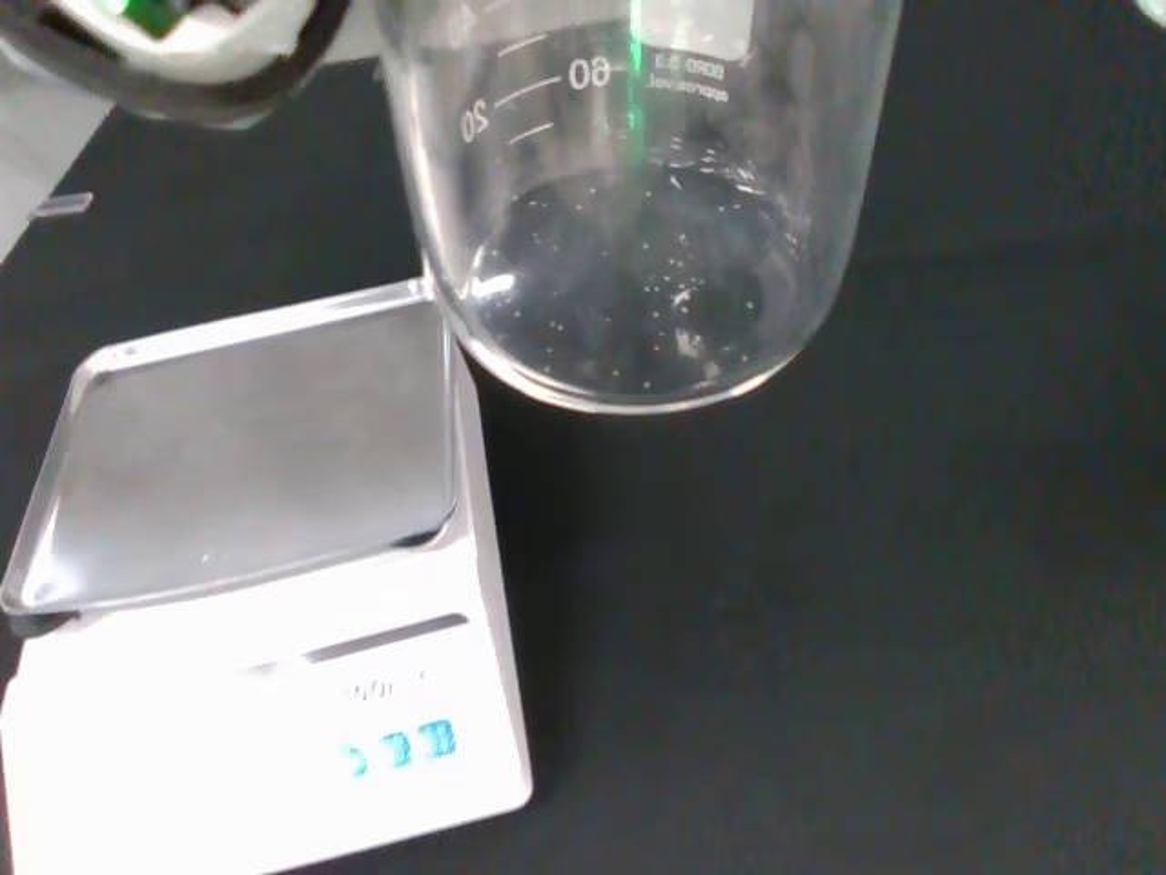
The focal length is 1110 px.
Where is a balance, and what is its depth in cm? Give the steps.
Position in the image: (265, 682)
Opposite edges: (22, 623), (498, 554)
Span in the image = sqrt((498 - 22)**2 + (623 - 554)**2) = 481 px
Actual span ~ 18.5 cm
Depth = focal length * actual span / span in the image = 1110 * 18.5 / 481 = 42.7 cm
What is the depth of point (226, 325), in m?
0.54
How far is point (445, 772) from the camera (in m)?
0.41
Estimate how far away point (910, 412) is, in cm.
51.1
